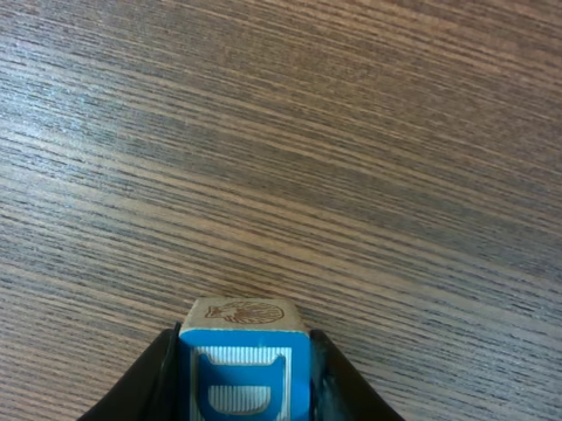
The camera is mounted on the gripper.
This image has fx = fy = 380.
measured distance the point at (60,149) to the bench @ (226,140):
5.1 cm
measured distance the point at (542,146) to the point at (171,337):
12.4 cm
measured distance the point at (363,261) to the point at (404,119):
4.6 cm
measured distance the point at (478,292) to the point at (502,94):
6.3 cm
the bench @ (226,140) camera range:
11.6 cm
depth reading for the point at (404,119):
12.1 cm
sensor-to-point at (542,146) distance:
12.6 cm
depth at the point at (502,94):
12.5 cm
